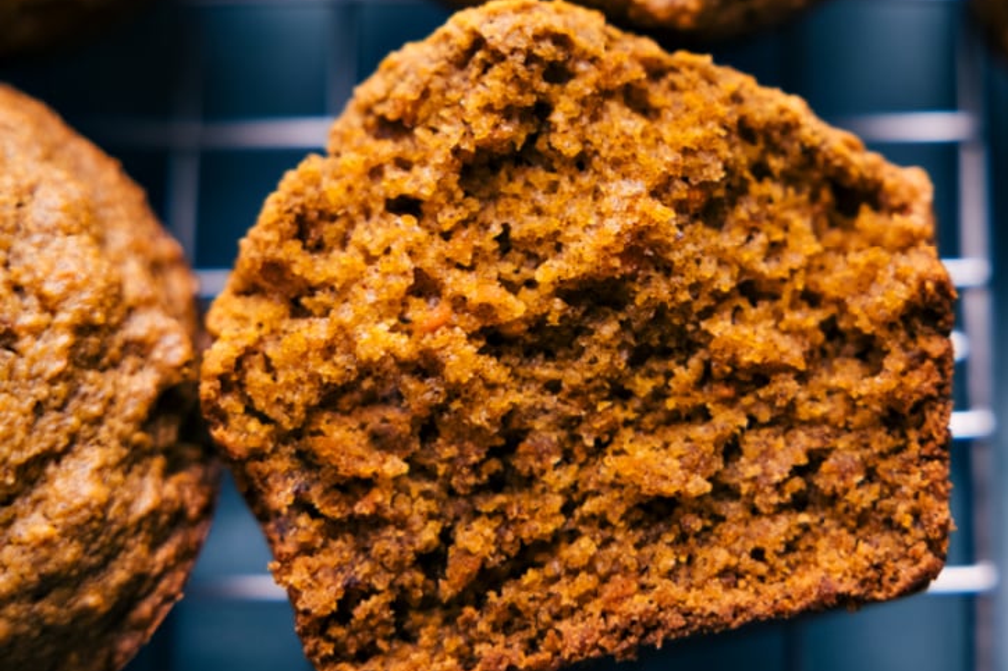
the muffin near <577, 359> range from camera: 209 mm
